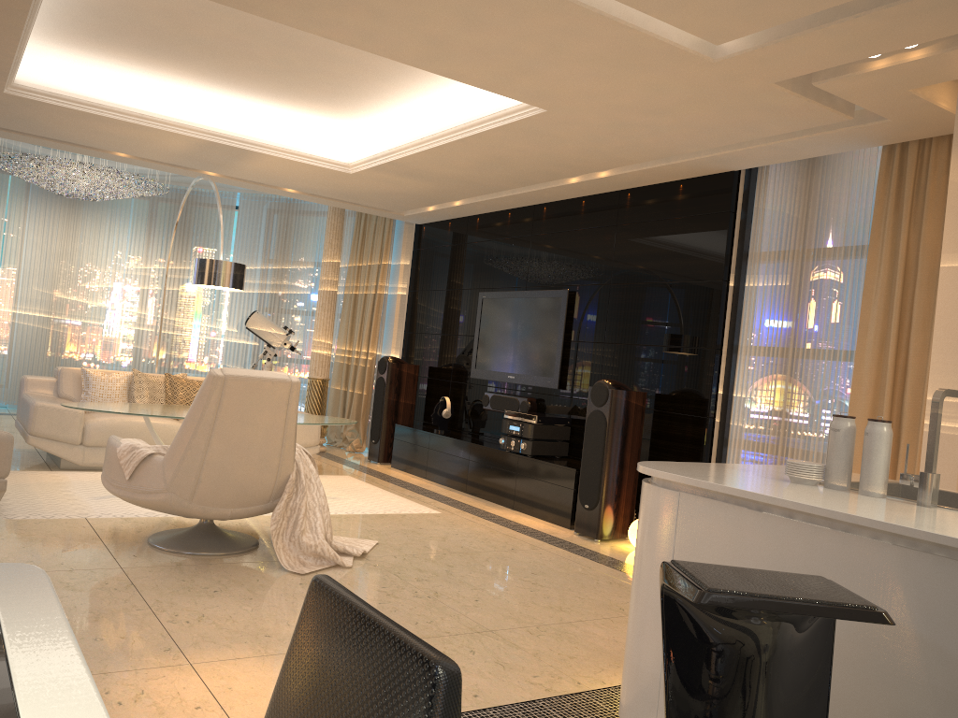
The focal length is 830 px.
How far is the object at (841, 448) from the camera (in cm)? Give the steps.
Opposite edges: (844, 415), (836, 489)
True span ≈ 21.3 cm
Apparent span = √((844 - 836)² + (489 - 415)²) = 74 px
Depth = focal length × true span / apparent span = 830 × 21.3 / 74 = 238.9 cm
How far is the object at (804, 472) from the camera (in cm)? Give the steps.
Opposite edges: (785, 469), (824, 475)
True span ≈ 11.5 cm
Apparent span = √((824 - 785)² + (475 - 469)²) = 39 px
Depth = focal length × true span / apparent span = 830 × 11.5 / 39 = 244.7 cm
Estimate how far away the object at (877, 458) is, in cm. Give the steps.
Opposite edges: (880, 419), (872, 496)
True span ≈ 21.4 cm
Apparent span = √((880 - 872)² + (496 - 419)²) = 77 px
Depth = focal length × true span / apparent span = 830 × 21.4 / 77 = 230.7 cm
